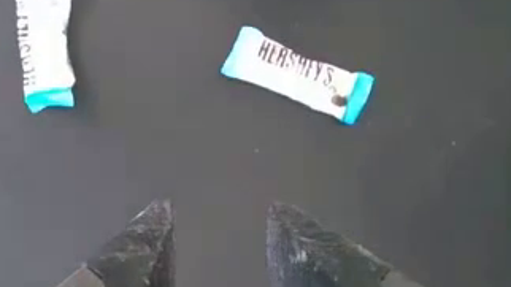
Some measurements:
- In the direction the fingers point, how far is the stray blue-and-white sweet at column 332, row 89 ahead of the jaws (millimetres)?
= 231
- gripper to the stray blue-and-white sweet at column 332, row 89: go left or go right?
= right
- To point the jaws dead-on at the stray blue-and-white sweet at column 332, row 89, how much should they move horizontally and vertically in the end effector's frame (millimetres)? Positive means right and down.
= (89, 29)
